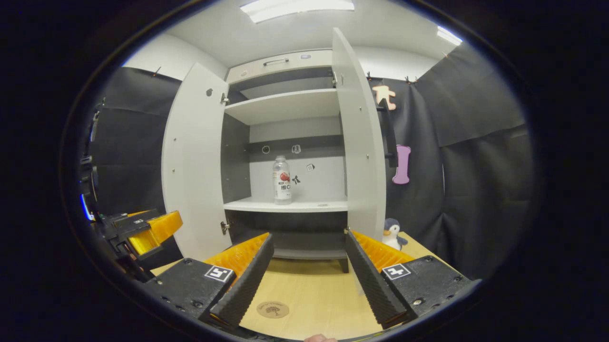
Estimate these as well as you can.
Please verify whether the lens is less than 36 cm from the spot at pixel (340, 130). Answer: No
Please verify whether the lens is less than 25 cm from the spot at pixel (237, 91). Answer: No
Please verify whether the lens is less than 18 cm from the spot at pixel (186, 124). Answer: No
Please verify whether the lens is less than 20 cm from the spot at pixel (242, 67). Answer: No
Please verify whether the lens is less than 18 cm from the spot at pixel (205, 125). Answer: No
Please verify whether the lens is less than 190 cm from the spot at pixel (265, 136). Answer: Yes
